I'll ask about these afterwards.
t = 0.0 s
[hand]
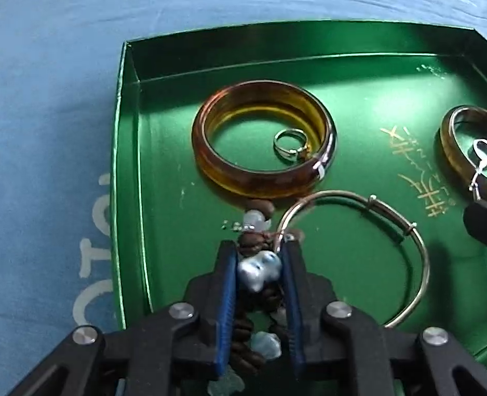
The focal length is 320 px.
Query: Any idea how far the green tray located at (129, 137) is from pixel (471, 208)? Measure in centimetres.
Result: 16.8 centimetres
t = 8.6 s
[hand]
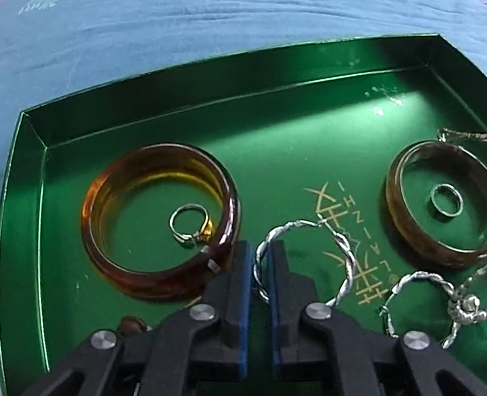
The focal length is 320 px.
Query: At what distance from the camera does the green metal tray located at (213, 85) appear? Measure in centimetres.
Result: 17.8 centimetres
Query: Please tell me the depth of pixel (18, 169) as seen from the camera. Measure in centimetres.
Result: 13.3 centimetres
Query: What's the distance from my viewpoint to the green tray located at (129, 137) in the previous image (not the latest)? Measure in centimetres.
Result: 15.0 centimetres
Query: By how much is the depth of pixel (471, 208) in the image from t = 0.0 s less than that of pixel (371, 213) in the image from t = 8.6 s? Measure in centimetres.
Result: 2.8 centimetres
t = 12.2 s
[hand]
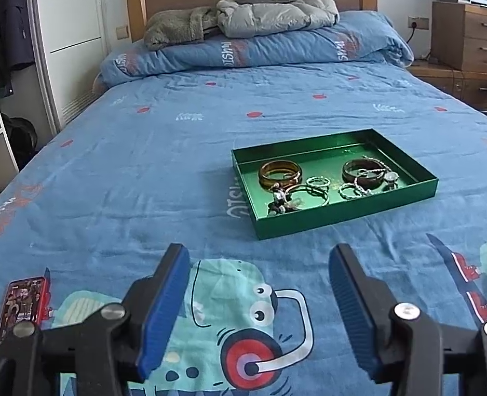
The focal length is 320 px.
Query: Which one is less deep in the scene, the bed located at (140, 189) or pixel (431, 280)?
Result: pixel (431, 280)
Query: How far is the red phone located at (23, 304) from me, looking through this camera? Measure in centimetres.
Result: 34.8 centimetres
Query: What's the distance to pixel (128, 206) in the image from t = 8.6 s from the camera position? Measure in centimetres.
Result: 15.1 centimetres
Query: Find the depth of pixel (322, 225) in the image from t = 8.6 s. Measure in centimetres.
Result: 14.5 centimetres
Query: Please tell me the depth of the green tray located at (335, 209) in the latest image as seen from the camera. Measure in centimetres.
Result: 42.1 centimetres
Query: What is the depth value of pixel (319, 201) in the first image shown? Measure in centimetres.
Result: 15.0 centimetres
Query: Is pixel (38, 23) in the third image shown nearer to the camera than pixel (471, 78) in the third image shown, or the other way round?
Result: pixel (38, 23) in the third image shown
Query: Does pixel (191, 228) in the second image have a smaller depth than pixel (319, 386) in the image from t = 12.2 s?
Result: yes
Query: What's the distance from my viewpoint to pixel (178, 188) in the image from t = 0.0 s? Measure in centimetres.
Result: 15.4 centimetres
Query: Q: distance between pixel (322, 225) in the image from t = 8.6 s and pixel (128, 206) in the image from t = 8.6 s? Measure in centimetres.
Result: 9.4 centimetres
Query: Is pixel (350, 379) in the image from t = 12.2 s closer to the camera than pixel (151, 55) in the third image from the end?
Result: no
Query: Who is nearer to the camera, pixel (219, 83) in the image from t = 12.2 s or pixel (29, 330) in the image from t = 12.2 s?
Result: pixel (29, 330) in the image from t = 12.2 s
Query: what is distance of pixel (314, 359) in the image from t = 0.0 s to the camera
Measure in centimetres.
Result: 6.6 centimetres
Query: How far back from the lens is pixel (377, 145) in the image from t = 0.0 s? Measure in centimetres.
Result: 16.8 centimetres
